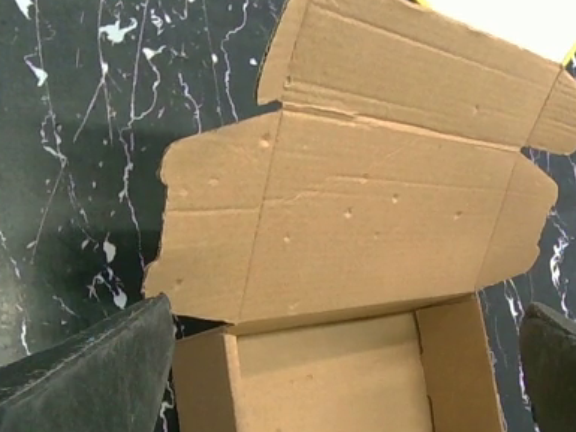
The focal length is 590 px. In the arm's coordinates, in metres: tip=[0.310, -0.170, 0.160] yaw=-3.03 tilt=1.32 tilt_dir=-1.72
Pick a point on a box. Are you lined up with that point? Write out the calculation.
Box: pixel (341, 221)
Where the gripper would land if it went straight down: (103, 366)
Gap right in the picture ≈ 0.063 m
Gap up in the picture ≈ 0.061 m
Picture right, in the arm's axes = (cos(yaw), sin(yaw)) = (cos(-3.03), sin(-3.03)) = (-0.994, -0.111)
Picture up, in the arm's axes = (-sin(yaw), cos(yaw)) = (0.111, -0.994)
Move = gap right * picture right + gap up * picture up = 0.063 * (-0.994, -0.111) + 0.061 * (0.111, -0.994) = (-0.056, -0.068) m
Goal = tip + move = (0.310, -0.170) + (-0.056, -0.068) = (0.254, -0.238) m
Length of the move = sqrt((-0.056)^2 + (-0.068)^2) = 0.088 m
Lined up (within 0.02 m)? 0.088 >= 0.02, so no
